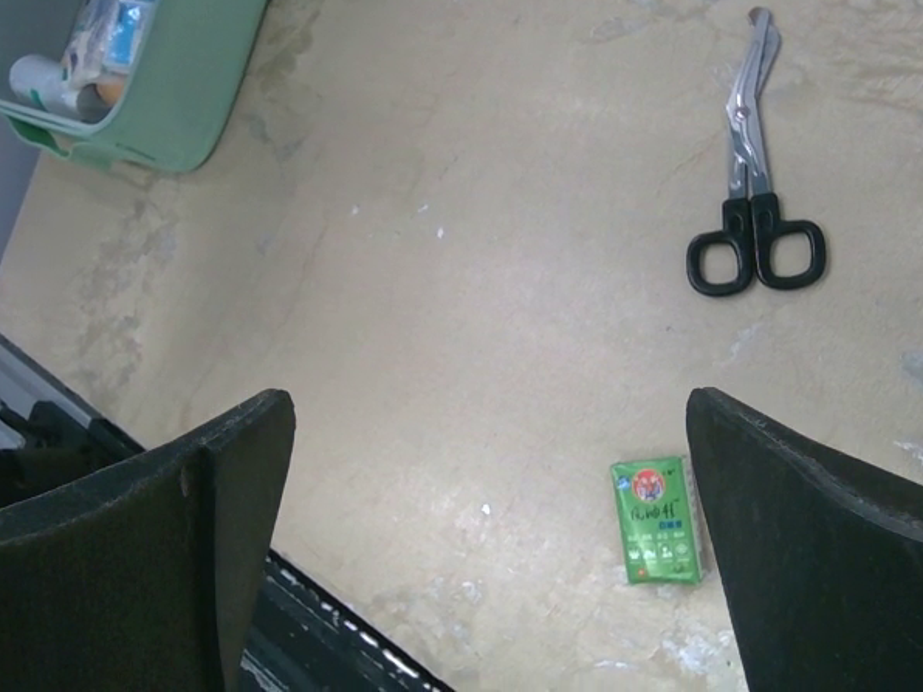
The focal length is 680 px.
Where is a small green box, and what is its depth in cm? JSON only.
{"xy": [649, 482], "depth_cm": 31.5}
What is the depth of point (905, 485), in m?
0.090
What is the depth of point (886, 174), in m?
0.302
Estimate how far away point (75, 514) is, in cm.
7.8
